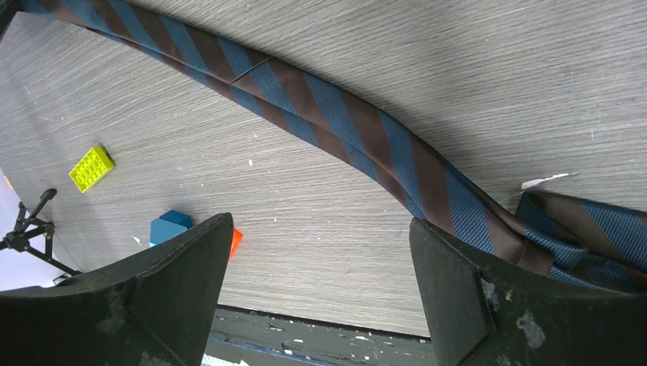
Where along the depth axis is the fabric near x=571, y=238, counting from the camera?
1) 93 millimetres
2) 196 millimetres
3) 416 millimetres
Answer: 2
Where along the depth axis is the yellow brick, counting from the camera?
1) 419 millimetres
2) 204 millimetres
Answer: 1
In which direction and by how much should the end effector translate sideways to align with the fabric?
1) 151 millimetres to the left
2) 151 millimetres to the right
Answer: 2
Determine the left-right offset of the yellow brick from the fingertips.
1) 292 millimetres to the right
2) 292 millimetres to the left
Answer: 2
